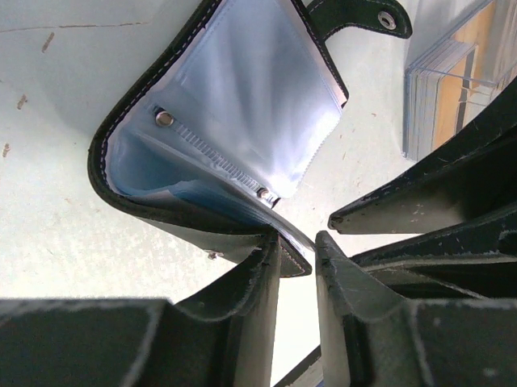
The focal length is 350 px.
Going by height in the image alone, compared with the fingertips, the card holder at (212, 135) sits higher.
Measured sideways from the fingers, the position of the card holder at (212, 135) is 4 centimetres to the left.
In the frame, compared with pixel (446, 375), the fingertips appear higher.
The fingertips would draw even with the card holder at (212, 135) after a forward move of 3 centimetres.
